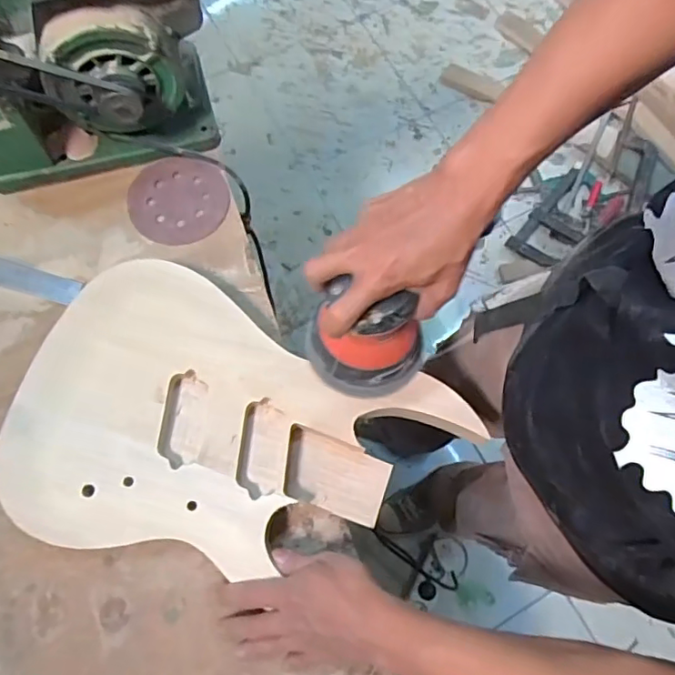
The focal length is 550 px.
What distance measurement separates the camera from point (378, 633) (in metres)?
0.400

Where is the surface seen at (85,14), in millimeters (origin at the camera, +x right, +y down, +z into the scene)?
(-230, -295, 503)

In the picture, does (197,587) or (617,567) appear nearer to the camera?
(617,567)

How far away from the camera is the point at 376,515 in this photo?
21.47 inches

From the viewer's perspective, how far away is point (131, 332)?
0.561 m

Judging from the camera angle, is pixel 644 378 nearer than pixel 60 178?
Yes

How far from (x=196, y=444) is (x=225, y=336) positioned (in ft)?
0.367

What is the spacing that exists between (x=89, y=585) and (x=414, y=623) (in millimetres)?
331

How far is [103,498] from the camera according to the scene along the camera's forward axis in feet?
1.682

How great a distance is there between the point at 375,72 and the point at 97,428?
1387 mm

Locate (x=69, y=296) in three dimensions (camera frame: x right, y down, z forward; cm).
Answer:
(-30.2, -4.7, 62.2)

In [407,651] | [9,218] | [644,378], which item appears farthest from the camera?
[9,218]

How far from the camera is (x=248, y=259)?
645 millimetres

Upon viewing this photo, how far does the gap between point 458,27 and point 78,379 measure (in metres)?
1.605

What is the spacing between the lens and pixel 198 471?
20.60 inches

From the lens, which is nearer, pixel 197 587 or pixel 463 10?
pixel 197 587

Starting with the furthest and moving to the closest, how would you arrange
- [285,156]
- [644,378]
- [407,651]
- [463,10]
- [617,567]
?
[463,10] → [285,156] → [617,567] → [407,651] → [644,378]

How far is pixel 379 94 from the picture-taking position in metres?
1.570

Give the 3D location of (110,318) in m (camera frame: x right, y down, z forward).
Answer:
(-0.232, -0.019, 0.564)

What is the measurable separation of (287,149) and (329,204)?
0.633ft

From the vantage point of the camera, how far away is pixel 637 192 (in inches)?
59.52

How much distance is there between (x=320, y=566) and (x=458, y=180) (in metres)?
0.332

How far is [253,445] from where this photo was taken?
1.819ft
